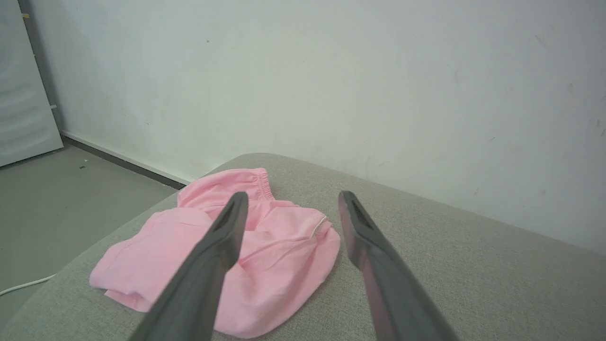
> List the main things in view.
A crumpled pink cloth item, a grey surface, a white wall, a white cable, a white panel and two dark gripper fingers.
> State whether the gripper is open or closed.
Open
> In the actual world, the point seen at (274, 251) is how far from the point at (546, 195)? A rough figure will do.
646 mm
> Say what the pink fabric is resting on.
The grey surface
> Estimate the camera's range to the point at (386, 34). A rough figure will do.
494 mm
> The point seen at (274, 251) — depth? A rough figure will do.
224 mm
